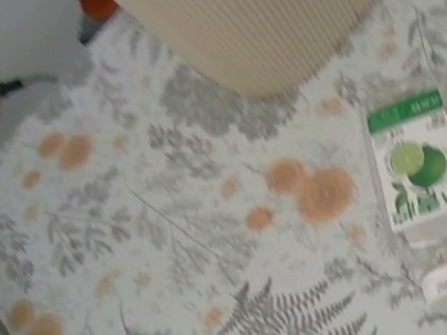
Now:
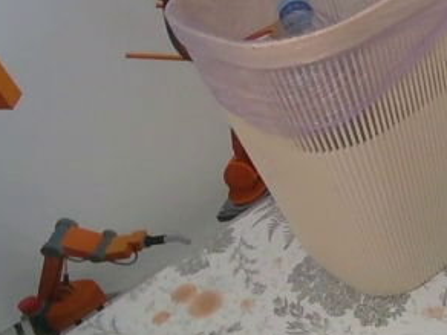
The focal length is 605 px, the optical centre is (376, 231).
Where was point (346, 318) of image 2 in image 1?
[231, 136]
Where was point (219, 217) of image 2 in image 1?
[80, 39]
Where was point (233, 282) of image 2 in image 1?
[101, 118]
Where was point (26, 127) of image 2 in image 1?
out of view
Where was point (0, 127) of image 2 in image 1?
out of view
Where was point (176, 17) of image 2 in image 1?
out of view
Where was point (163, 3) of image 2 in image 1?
out of view
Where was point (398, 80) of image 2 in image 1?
out of view
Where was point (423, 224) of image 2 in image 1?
out of view
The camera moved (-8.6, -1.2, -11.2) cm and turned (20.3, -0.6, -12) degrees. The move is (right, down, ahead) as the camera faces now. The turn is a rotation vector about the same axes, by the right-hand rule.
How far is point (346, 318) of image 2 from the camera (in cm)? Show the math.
Same point in image 1: (231, 136)
Lens distortion: small
With the camera's turn undone = (231, 136) rotated by (-20.3, 0.6, 12) degrees = (238, 323)
Disparity in x = 238 - 346 = -108 px
Pixels from centre = 238 - 376 = -138 px
Depth = (focal length * move right - pixels from centre * move ahead) / disparity = (605 * (-8.6) - (-138) * (-11.2)) / (-108) = (-5203 - 1545.6) / (-108) = -6748.6 / (-108) = 62.5 cm
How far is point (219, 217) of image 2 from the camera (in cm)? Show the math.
Same point in image 1: (80, 39)
Lens distortion: small
With the camera's turn undone = (80, 39) rotated by (-20.3, 0.6, 12) degrees = (127, 206)
Disparity in x = 127 - 219 = -92 px
Pixels from centre = 127 - 376 = -249 px
Depth = (focal length * move right - pixels from centre * move ahead) / disparity = (605 * (-8.6) - (-249) * (-11.2)) / (-92) = (-5203 - 2788.8) / (-92) = -7991.8 / (-92) = 86.9 cm
